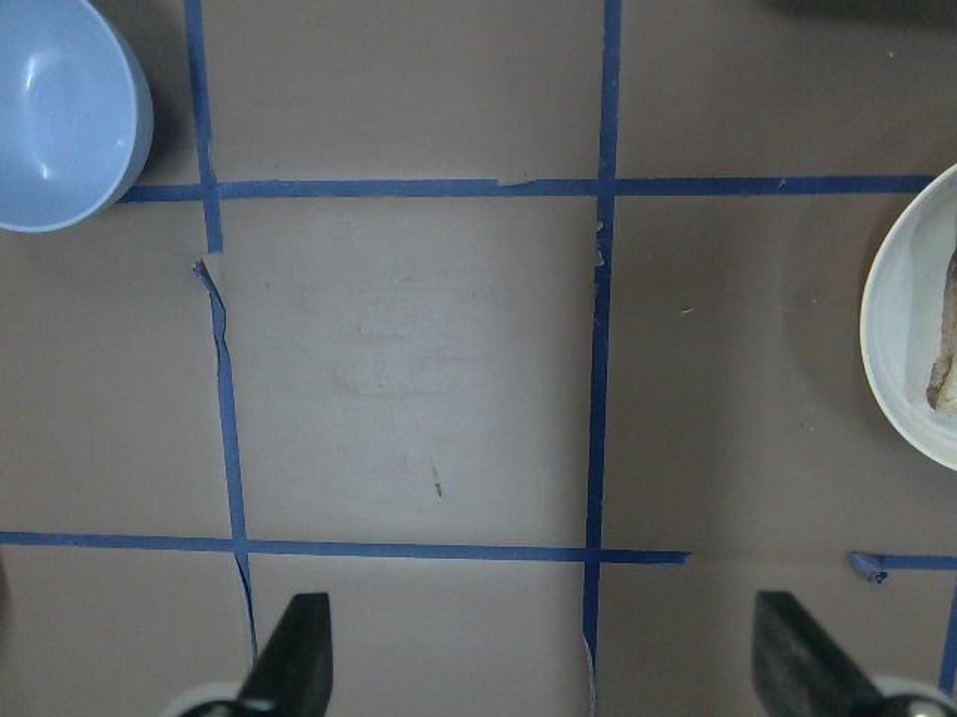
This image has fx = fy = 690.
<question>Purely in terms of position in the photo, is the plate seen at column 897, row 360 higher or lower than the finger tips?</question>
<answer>Higher.</answer>
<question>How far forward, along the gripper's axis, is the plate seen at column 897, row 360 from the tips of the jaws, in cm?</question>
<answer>25.9 cm.</answer>
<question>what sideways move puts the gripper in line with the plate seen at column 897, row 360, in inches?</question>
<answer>9.2 in to the right.</answer>
